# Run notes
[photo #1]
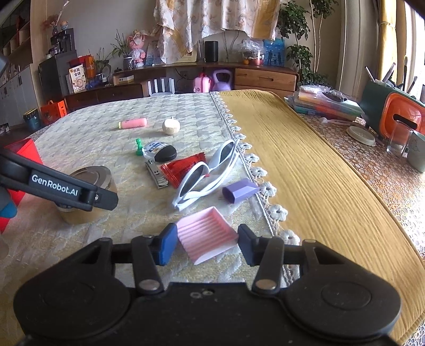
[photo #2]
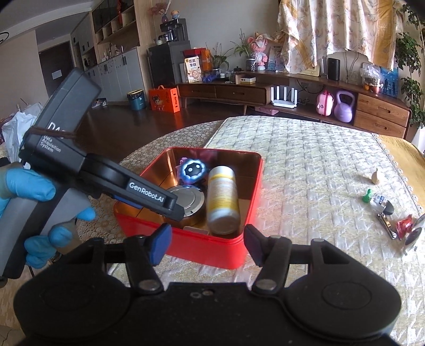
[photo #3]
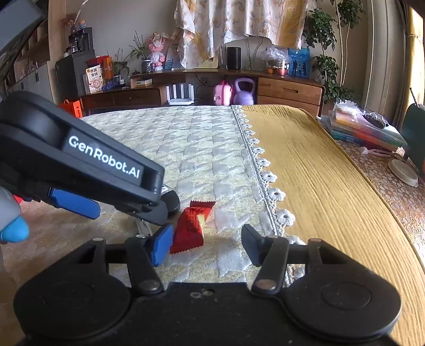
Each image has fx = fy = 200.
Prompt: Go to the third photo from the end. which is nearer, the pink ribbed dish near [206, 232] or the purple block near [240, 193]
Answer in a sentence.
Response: Out of the pink ribbed dish near [206, 232] and the purple block near [240, 193], closest to the camera is the pink ribbed dish.

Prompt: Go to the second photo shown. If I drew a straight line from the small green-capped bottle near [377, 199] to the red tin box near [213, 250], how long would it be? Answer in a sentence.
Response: The direct distance between the small green-capped bottle near [377, 199] and the red tin box near [213, 250] works out to 300 mm.

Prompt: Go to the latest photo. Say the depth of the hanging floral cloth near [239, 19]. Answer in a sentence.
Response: The hanging floral cloth near [239, 19] appears at a camera distance of 1200 mm.

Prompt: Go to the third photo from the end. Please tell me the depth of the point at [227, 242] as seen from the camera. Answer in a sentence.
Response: The distance between the lens and the point at [227, 242] is 140 mm.

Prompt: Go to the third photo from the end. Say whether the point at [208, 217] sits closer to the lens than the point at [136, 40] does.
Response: yes

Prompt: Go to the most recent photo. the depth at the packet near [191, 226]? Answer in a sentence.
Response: Judging by eye, the packet near [191, 226] is 155 mm from the camera.

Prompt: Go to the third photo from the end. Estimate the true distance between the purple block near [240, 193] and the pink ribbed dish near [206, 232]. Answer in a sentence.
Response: From the purple block near [240, 193] to the pink ribbed dish near [206, 232] it is 69 mm.

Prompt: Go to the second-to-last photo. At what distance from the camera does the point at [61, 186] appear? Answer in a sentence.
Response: From where the picture was taken, the point at [61, 186] is about 138 mm away.

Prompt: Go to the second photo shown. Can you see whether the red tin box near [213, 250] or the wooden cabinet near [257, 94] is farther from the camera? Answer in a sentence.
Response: For the red tin box near [213, 250] versus the wooden cabinet near [257, 94], the deeper object is the wooden cabinet.

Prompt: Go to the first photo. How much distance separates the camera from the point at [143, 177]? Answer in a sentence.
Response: The camera's distance to the point at [143, 177] comes out to 244 mm.

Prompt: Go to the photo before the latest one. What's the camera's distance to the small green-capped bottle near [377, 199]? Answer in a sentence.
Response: The small green-capped bottle near [377, 199] is at a depth of 253 mm.

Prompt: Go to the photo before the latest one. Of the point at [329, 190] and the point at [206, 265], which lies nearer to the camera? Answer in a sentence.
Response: Of the two, the point at [329, 190] and the point at [206, 265], the one nearest the camera is the point at [206, 265].

